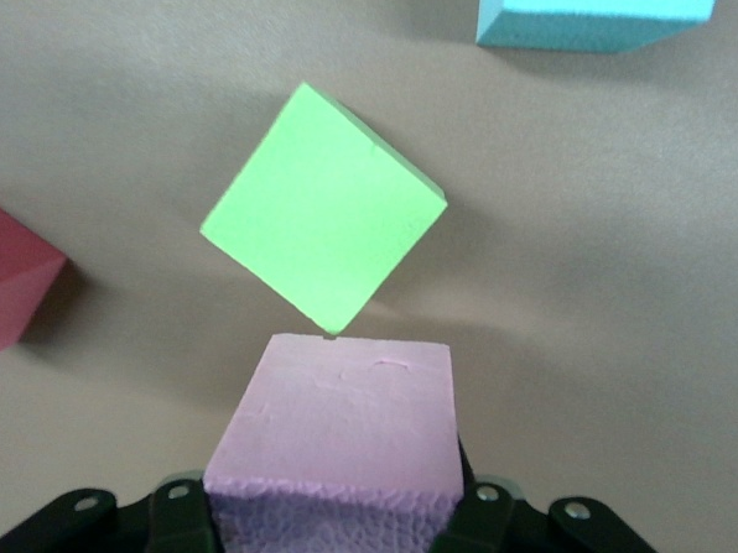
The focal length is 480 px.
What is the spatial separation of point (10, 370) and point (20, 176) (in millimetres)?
103

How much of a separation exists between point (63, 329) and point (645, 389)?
0.954 ft

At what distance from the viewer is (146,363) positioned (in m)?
0.245

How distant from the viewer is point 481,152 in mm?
205

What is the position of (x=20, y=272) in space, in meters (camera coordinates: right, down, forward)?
(-0.148, -0.002, 0.206)

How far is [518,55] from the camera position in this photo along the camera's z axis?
7.59 inches

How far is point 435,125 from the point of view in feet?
0.665

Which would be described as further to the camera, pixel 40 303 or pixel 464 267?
pixel 40 303

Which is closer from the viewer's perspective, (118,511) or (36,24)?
(118,511)

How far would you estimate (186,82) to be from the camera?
0.673ft

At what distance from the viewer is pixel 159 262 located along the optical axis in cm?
22.9

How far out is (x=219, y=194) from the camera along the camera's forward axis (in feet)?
0.715

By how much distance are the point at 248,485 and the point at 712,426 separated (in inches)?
9.29

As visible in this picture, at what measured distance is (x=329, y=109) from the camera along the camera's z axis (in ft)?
0.486

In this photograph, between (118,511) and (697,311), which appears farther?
(697,311)

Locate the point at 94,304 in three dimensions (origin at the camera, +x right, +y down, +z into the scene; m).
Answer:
(-0.135, 0.014, 0.238)

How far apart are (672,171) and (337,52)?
0.150 metres

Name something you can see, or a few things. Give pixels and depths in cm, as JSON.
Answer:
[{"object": "green block", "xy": [323, 239], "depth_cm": 15.9}, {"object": "pink block", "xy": [338, 438], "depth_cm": 12.1}]
